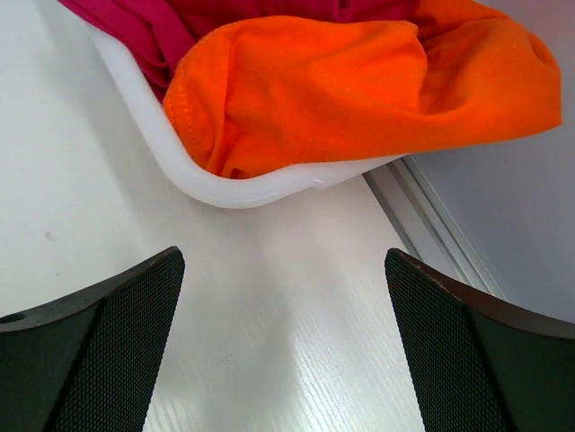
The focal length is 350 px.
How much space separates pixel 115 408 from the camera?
0.315ft

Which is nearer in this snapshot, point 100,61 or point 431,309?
point 431,309

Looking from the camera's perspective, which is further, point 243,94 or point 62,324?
point 243,94

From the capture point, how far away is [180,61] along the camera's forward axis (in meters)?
0.178

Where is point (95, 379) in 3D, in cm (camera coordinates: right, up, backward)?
(-4.8, -4.1, -8.6)

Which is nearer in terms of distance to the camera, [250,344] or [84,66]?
[250,344]

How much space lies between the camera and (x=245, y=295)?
24.1 centimetres

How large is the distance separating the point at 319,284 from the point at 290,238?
1.59 inches

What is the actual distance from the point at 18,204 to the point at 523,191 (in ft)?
1.251

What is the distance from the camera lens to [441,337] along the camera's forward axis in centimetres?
10.0

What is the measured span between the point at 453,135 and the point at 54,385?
169 mm

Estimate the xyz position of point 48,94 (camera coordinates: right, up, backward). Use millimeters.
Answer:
(-188, 95, -272)

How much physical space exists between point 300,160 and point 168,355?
0.482ft

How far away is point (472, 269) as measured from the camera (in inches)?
12.10

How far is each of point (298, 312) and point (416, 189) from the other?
16.7 cm

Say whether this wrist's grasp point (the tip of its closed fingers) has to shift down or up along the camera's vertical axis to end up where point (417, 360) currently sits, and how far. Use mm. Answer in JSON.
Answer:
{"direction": "down", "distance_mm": 31}

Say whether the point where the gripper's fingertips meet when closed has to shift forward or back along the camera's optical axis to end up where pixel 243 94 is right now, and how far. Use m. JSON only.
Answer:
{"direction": "forward", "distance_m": 0.023}

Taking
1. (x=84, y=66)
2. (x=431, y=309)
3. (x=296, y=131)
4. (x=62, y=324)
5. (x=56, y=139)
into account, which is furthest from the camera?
(x=84, y=66)

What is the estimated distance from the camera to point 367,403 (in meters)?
0.229

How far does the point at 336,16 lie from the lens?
0.672 ft

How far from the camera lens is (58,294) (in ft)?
0.717

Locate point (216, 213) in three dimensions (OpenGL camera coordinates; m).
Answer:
(-0.054, 0.001, -0.260)

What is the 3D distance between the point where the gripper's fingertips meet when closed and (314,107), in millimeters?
69

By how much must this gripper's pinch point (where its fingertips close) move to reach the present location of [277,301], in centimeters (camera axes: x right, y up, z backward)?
(-0.5, -4.1, -9.5)

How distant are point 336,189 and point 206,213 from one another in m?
0.107

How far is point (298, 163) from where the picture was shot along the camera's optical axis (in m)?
0.170

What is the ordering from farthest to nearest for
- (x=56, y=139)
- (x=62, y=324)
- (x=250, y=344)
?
1. (x=56, y=139)
2. (x=250, y=344)
3. (x=62, y=324)
